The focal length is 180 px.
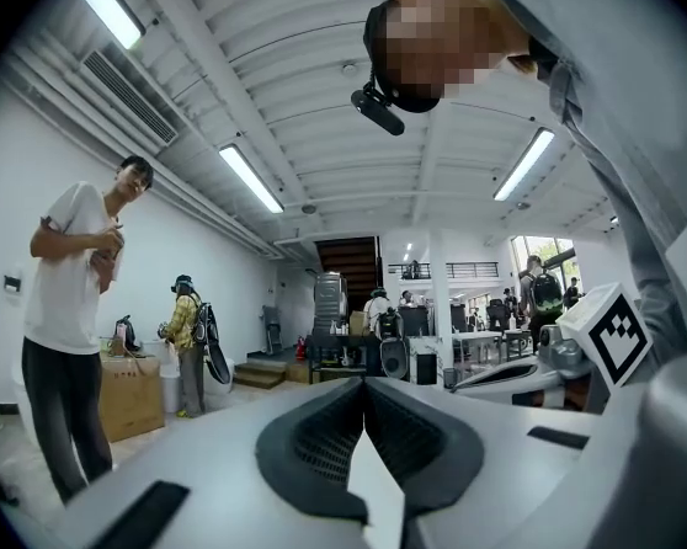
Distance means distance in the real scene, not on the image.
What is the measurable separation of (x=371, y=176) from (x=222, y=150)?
5.805 ft

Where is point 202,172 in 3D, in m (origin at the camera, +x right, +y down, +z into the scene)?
(-1.931, -1.404, 2.101)

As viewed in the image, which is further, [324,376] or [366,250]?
[366,250]

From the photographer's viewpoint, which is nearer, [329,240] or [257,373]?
[257,373]

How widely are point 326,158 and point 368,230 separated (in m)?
1.514

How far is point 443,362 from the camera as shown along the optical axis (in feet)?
7.066

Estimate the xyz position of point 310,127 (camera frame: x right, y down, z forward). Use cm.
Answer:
(-35.8, -152.1, 167.3)

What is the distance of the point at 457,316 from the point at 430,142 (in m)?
2.720

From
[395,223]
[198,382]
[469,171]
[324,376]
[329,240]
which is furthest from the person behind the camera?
[329,240]

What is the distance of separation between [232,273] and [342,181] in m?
2.534

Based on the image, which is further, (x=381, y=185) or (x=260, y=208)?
(x=260, y=208)

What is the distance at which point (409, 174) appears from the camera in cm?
225.8

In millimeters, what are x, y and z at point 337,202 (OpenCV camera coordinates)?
(-99, -1168, 2946)

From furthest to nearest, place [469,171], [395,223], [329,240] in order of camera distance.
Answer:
[329,240] > [395,223] > [469,171]

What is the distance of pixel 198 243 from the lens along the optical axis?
255.4cm

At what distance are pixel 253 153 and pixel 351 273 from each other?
10.399 feet

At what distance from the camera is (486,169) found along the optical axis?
1.910 m

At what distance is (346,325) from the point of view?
2930mm

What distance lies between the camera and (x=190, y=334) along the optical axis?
1.549 m

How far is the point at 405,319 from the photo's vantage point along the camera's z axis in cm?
309.3

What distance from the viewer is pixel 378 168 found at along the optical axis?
2204mm

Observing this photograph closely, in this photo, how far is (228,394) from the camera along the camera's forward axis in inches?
82.42

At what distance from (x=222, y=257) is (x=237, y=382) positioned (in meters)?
2.129
